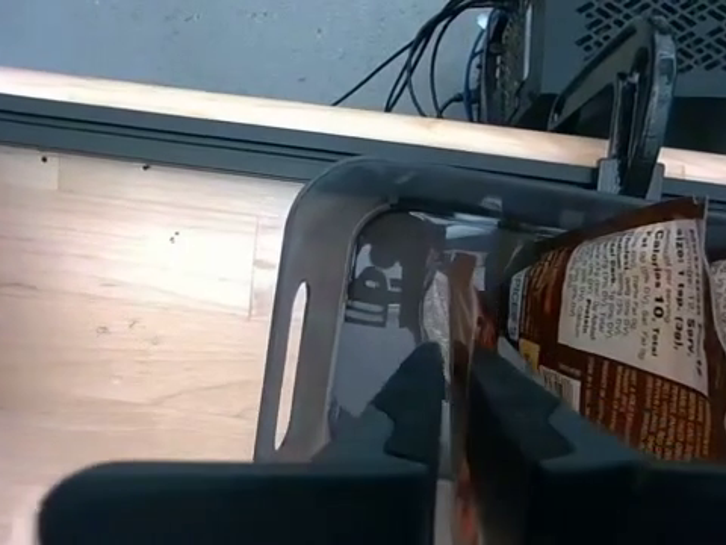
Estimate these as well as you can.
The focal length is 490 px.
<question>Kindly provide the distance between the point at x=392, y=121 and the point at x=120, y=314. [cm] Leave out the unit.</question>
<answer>15.2</answer>
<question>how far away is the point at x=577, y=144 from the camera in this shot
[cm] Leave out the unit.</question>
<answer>20.2</answer>
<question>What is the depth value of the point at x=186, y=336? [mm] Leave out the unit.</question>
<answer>232</answer>
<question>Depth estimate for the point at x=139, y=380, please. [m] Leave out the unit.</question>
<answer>0.236</answer>
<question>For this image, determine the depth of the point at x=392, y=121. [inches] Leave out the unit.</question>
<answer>8.2</answer>
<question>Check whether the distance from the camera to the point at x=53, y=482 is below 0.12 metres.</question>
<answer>no</answer>
